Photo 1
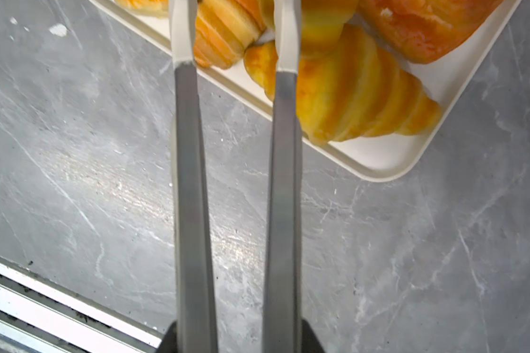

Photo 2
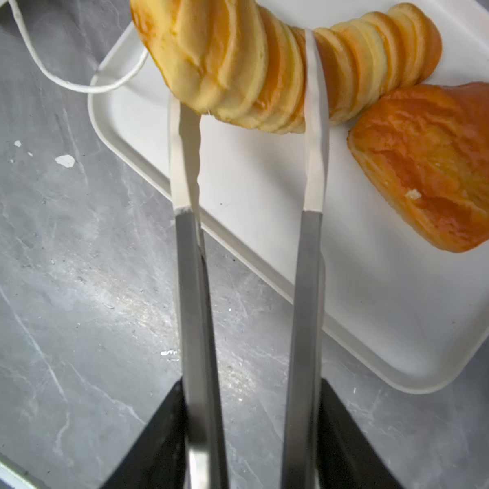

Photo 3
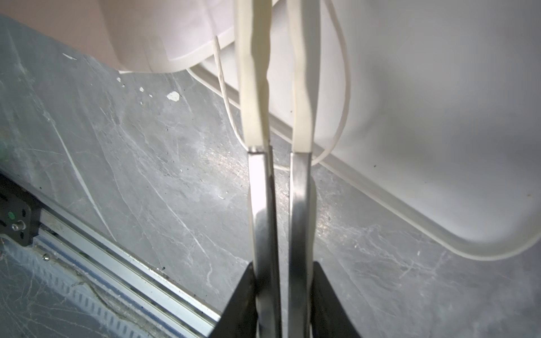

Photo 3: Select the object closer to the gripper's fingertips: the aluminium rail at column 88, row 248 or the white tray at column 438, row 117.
the white tray

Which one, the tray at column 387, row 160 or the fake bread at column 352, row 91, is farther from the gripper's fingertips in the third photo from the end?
the tray

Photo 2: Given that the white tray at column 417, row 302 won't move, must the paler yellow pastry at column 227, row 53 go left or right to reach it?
right

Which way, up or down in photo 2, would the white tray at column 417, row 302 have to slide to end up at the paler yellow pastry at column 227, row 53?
up

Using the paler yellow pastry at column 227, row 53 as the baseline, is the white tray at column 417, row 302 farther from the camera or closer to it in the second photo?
farther

